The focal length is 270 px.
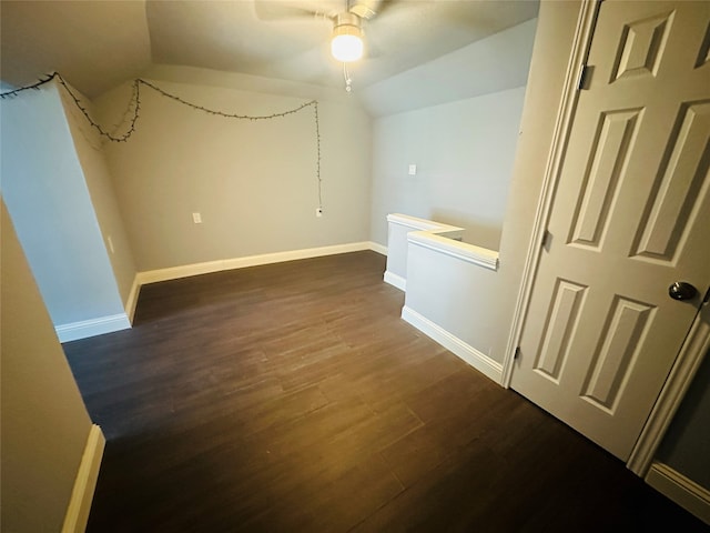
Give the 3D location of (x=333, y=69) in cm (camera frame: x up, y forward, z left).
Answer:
(210, 292, 23)

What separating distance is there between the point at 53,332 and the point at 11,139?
1.62m

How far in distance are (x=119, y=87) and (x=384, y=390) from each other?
12.3 ft

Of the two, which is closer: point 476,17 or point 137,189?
point 476,17

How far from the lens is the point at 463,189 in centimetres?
314

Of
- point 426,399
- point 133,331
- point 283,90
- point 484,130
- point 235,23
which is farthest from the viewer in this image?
point 283,90

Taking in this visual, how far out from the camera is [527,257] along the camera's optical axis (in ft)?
4.98

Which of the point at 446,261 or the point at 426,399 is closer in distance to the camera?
the point at 426,399

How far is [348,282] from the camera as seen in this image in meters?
3.34

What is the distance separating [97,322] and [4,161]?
1.27m

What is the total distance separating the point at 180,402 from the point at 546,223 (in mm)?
2302

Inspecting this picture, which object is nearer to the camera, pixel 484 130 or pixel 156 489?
pixel 156 489

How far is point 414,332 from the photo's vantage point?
234 cm

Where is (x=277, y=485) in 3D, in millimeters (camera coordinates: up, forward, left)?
(-976, 1220, 343)

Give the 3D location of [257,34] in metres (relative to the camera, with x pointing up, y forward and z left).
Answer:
(1.83, 2.16, 0.77)

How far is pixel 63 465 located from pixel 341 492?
107 cm

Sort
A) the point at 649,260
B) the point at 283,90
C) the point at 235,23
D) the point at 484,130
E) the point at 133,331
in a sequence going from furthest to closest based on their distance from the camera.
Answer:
the point at 283,90 > the point at 484,130 > the point at 133,331 > the point at 235,23 > the point at 649,260

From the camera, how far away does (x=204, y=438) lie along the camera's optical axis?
1433 millimetres

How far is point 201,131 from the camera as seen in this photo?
3184mm

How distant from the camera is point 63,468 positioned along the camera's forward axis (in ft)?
3.37

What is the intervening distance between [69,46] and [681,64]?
118 inches

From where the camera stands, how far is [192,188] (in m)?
3.29

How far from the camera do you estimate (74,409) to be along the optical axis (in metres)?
1.18
